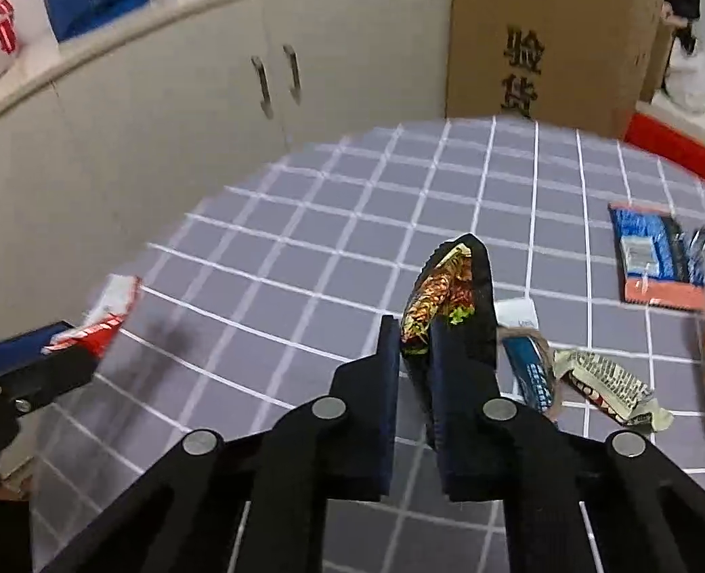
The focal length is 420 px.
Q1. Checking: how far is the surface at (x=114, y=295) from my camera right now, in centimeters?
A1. Around 16.5 centimeters.

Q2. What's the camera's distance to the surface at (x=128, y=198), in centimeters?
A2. 66.2 centimeters.

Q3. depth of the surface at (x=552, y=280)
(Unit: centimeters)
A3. Approximately 22.5 centimeters.

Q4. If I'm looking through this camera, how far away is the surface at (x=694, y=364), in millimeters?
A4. The depth is 175 millimeters.

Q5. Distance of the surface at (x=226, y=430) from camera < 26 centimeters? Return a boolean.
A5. true

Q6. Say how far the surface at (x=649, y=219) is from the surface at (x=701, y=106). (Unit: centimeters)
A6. Estimated: 114.8 centimeters.

